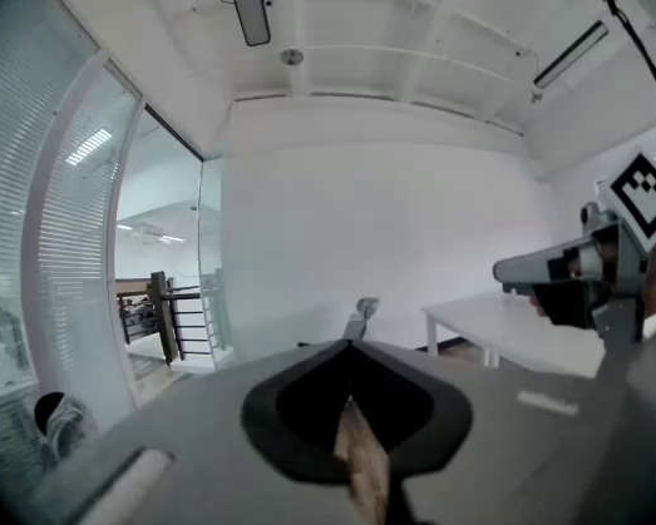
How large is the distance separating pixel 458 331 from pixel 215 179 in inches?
64.00

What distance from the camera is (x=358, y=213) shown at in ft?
5.698

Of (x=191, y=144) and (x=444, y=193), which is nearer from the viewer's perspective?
(x=191, y=144)

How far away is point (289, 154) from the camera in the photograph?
1.761 meters

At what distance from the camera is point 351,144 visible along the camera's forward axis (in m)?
1.759

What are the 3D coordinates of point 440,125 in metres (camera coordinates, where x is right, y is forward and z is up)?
(1.525, 1.929, 1.852)

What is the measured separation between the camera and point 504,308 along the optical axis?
76.3 cm

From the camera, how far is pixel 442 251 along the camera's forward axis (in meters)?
1.718

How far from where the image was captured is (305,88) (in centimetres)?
175.0

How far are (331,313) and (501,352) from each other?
4.505ft

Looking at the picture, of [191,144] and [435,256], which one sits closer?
[191,144]

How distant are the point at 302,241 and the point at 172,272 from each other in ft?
5.027

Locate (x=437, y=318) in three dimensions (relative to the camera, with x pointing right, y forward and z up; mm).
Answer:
(601, 940, -324)

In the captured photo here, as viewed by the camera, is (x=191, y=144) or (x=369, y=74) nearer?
(x=191, y=144)

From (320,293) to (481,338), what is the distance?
1.313 metres

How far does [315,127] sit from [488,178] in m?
2.222

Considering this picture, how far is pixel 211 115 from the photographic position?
1.454 meters

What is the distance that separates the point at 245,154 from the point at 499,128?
3.772 m

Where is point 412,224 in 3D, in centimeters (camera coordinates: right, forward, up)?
(82.8, 172.7, 36.6)

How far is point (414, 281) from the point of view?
171.8 centimetres

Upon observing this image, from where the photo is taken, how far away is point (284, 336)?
1716mm
